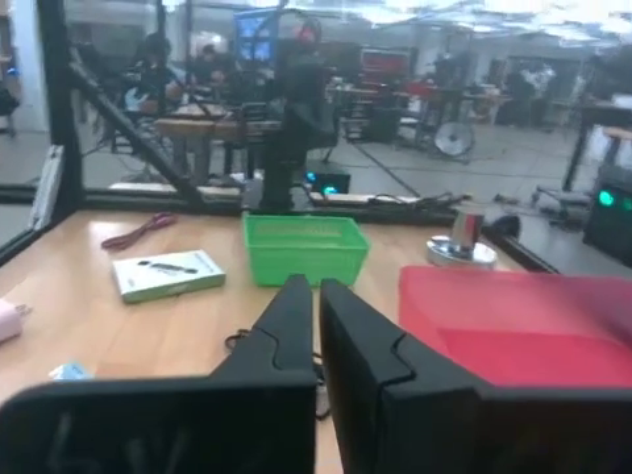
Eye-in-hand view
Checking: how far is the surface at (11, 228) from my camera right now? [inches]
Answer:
~24 in
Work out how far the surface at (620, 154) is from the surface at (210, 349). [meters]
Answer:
~4.24 m
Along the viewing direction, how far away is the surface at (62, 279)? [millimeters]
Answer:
~481 mm
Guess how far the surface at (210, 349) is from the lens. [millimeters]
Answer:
~391 mm
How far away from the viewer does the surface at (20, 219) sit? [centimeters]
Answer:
~64 cm
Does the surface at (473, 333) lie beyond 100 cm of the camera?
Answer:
No
